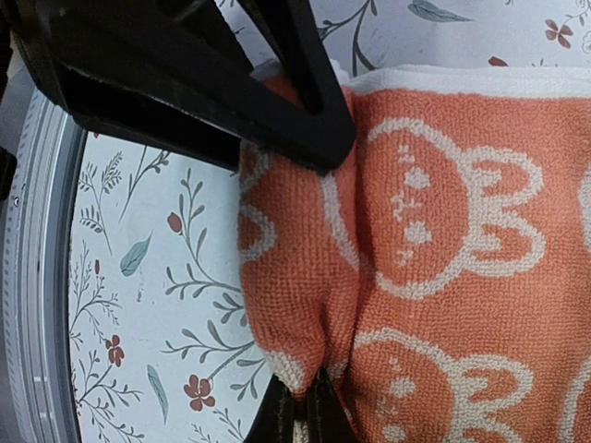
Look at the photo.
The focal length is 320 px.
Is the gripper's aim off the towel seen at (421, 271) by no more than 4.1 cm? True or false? false
